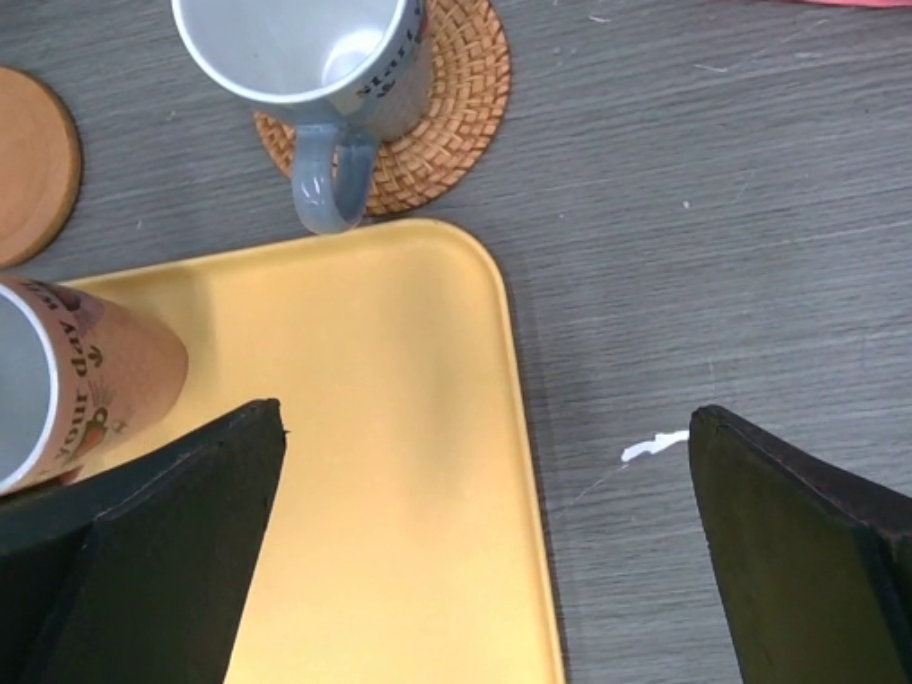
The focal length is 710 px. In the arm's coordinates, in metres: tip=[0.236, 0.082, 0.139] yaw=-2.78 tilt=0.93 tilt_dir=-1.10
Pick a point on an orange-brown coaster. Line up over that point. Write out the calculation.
Orange-brown coaster: pixel (2, 133)
Spot straight below the gripper: (536, 396)
Error right in the picture: about -0.230 m
Error up in the picture: about 0.113 m
Picture right, in the arm's axes = (cos(yaw), sin(yaw)) = (cos(-2.78), sin(-2.78)) = (-0.935, -0.354)
Picture up, in the arm's axes = (-sin(yaw), cos(yaw)) = (0.354, -0.935)
Move = error right * picture right + error up * picture up = -0.230 * (-0.935, -0.354) + 0.113 * (0.354, -0.935) = (0.255, -0.024) m
Target = tip + move = (0.236, 0.082) + (0.255, -0.024) = (0.491, 0.058) m
Distance to move = sqrt(0.255^2 + (-0.024)^2) = 0.256 m
Lined up already (within 0.02 m)? 0.256 >= 0.02, so no
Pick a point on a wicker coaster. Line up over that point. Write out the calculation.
Wicker coaster: pixel (428, 160)
Spot straight below the gripper: (536, 396)
Error right in the picture: about -0.042 m
Error up in the picture: about 0.093 m
Picture right, in the arm's axes = (cos(yaw), sin(yaw)) = (cos(-2.78), sin(-2.78)) = (-0.935, -0.354)
Picture up, in the arm's axes = (-sin(yaw), cos(yaw)) = (0.354, -0.935)
Move = error right * picture right + error up * picture up = -0.042 * (-0.935, -0.354) + 0.093 * (0.354, -0.935) = (0.072, -0.072) m
Target = tip + move = (0.236, 0.082) + (0.072, -0.072) = (0.308, 0.010) m
Distance to move = sqrt(0.072^2 + (-0.072)^2) = 0.102 m
Lined up already (within 0.02 m)? 0.102 >= 0.02, so no
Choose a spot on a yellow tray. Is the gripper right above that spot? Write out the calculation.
Yellow tray: pixel (401, 632)
Spot straight below the gripper: (536, 396)
Error right in the picture: about -0.055 m
Error up in the picture: about -0.094 m
Picture right, in the arm's axes = (cos(yaw), sin(yaw)) = (cos(-2.78), sin(-2.78)) = (-0.935, -0.354)
Picture up, in the arm's axes = (-sin(yaw), cos(yaw)) = (0.354, -0.935)
Move = error right * picture right + error up * picture up = -0.055 * (-0.935, -0.354) + (-0.094) * (0.354, -0.935) = (0.018, 0.107) m
Target = tip + move = (0.236, 0.082) + (0.018, 0.107) = (0.254, 0.189) m
Distance to move = sqrt(0.018^2 + 0.107^2) = 0.109 m
Lined up (within 0.02 m)? 0.109 >= 0.02, so no
